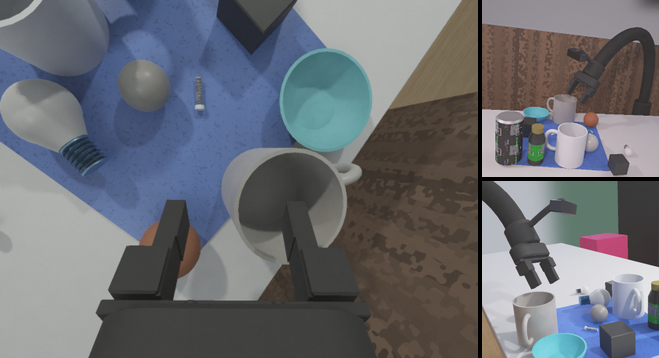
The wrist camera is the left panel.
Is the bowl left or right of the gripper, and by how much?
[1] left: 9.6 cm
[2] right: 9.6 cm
[2]
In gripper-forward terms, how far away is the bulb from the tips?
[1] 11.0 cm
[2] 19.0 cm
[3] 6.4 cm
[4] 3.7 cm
[3]
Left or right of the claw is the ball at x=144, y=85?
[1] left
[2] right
[1]
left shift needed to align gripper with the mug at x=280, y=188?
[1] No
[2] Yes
[1]
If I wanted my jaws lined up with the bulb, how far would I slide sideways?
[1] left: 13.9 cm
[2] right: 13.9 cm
[1]
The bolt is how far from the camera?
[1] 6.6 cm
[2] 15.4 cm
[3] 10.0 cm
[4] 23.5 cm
[4]
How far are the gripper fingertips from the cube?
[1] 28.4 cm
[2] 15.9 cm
[2]
